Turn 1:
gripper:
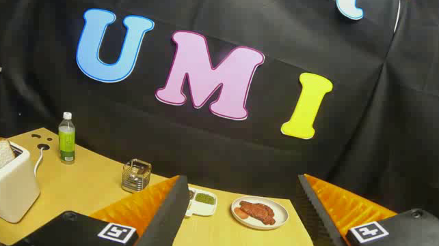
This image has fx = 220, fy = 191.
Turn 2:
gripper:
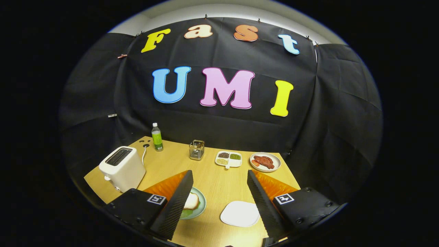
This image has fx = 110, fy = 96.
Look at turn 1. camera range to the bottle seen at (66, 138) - 25 inches
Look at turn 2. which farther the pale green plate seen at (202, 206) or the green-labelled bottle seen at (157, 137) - the green-labelled bottle
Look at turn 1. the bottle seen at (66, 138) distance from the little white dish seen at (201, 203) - 20 inches
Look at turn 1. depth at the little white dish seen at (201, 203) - 27 inches
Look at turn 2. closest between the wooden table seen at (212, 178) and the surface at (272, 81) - the wooden table seen at (212, 178)
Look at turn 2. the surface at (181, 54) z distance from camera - 24 inches
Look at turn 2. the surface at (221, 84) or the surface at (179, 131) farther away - the surface at (179, 131)
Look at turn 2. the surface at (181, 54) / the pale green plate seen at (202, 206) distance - 40 inches
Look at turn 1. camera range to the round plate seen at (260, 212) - 26 inches
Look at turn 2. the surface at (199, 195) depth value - 14 inches
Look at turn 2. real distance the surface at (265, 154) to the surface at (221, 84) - 23 inches
